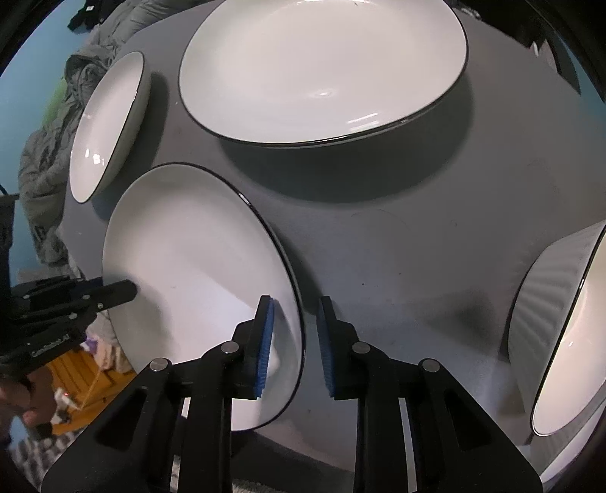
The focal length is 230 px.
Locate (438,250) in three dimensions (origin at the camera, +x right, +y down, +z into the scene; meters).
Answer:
(0.088, 0.002, 0.125)

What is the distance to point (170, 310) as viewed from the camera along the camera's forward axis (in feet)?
0.527

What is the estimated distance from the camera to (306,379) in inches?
6.22

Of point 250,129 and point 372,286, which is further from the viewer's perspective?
point 372,286

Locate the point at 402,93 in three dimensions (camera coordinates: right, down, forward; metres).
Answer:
(0.062, -0.089, 0.103)

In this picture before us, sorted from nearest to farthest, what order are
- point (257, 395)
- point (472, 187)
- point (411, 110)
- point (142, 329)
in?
1. point (257, 395)
2. point (411, 110)
3. point (472, 187)
4. point (142, 329)

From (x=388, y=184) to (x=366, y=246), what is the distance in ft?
0.134

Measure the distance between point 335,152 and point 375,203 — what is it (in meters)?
0.041

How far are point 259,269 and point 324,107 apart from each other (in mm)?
102

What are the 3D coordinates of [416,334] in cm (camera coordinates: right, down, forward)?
(8.1, 5.8, 13.2)

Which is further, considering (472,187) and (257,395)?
(472,187)

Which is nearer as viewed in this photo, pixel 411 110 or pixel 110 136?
pixel 411 110

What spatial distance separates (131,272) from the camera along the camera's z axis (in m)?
0.151

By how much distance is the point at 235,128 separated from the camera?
0.118 meters

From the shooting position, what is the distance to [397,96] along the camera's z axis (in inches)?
4.11

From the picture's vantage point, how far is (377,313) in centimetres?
13.9

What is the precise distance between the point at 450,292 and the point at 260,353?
12.1 cm

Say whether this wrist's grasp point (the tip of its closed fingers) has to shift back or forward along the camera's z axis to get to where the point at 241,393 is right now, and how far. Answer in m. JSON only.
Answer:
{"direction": "back", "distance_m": 0.065}

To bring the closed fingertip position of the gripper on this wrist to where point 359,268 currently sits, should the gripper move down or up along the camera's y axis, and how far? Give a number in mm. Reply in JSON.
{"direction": "up", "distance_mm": 23}

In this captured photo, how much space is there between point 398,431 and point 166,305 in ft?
0.574

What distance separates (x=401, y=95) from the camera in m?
0.103

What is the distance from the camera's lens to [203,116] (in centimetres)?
12.0

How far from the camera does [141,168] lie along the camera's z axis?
0.639 feet

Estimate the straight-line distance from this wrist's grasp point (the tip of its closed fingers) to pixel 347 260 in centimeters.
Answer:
4.4

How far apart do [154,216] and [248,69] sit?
12.4 centimetres

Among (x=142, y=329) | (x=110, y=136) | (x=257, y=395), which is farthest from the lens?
(x=110, y=136)

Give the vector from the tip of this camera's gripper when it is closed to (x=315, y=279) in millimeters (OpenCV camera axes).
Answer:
(13, -16, 21)
